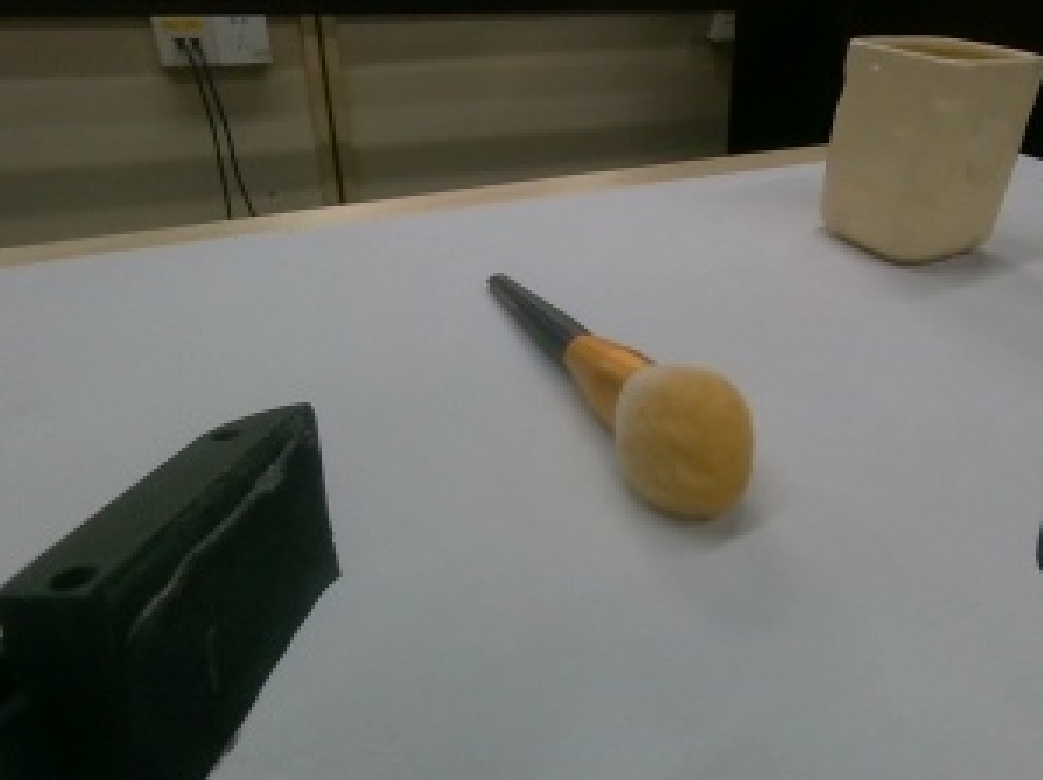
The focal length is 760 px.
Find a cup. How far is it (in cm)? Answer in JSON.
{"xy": [939, 92], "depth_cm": 37.4}
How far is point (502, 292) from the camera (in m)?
0.355
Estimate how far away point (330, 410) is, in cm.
27.9
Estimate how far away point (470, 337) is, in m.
0.330
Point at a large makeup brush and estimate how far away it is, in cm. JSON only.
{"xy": [673, 410], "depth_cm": 22.8}
